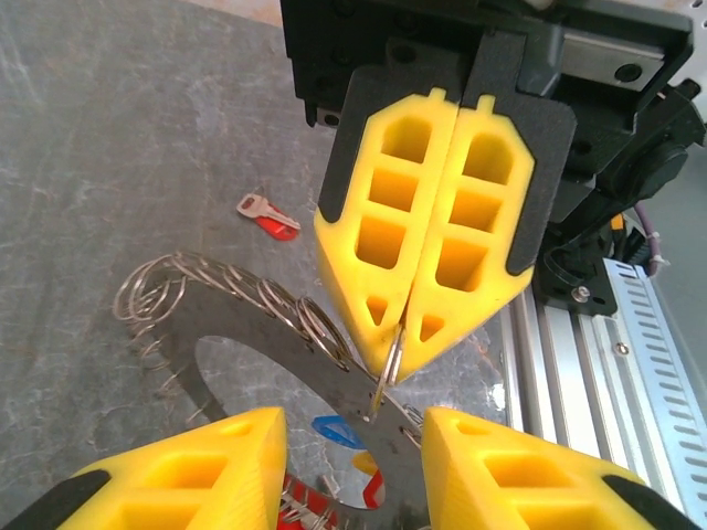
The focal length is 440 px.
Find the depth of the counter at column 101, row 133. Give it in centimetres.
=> 37.0 cm
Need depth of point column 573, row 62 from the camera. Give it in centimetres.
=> 11.2 cm
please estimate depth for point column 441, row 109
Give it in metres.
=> 0.098 m
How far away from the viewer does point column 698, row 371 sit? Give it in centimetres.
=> 34.3 cm
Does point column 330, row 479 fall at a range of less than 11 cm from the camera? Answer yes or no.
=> no
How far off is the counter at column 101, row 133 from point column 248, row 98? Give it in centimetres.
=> 14.4 cm
